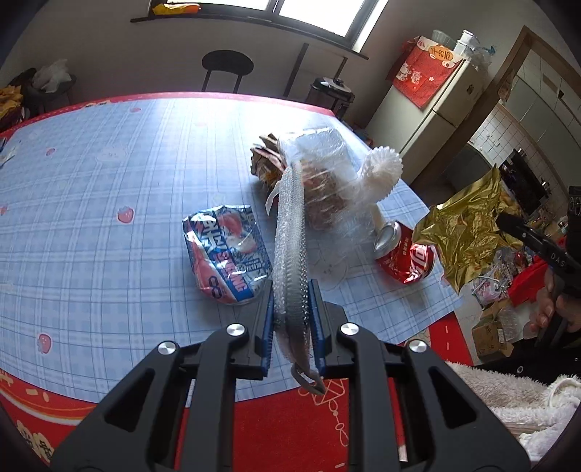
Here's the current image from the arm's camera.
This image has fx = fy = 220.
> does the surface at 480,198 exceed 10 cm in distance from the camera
Yes
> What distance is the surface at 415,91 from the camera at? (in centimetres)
121
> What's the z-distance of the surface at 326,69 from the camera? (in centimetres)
126
